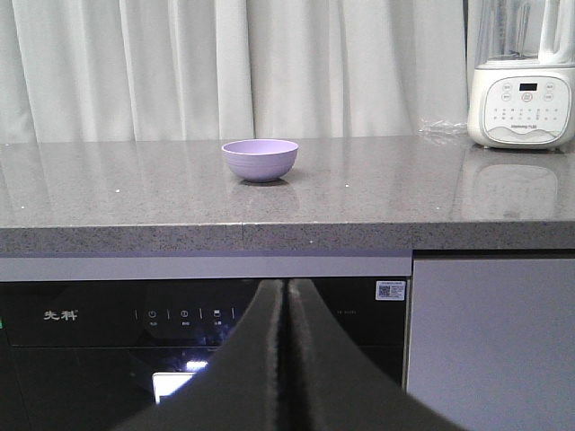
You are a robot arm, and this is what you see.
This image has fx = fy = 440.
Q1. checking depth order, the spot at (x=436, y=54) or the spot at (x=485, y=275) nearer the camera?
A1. The spot at (x=485, y=275)

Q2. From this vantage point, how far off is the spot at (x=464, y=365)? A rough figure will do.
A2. Roughly 0.65 meters

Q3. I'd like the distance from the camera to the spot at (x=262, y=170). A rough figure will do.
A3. Roughly 0.73 meters

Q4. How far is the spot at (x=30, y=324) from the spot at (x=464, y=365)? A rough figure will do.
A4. Roughly 0.64 meters

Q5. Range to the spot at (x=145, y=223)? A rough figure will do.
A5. Roughly 0.60 meters

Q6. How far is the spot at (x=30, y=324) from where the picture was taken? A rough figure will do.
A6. Roughly 0.67 meters

